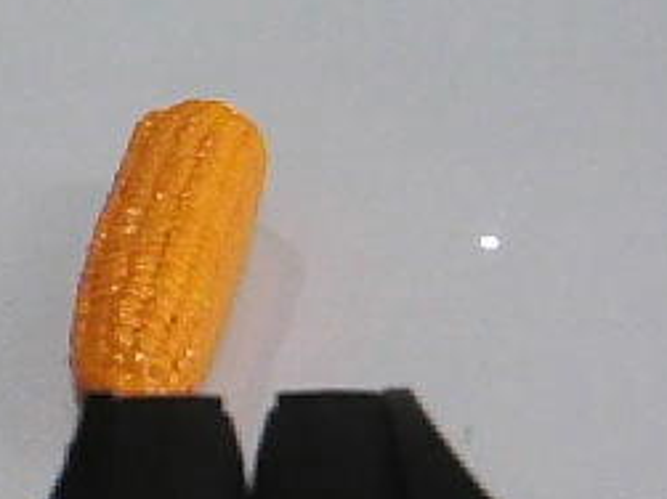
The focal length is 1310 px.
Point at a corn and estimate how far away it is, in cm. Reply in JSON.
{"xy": [168, 250], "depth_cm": 36.9}
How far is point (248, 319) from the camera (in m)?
0.401
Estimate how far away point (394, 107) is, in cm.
50.4
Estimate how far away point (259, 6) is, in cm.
59.4
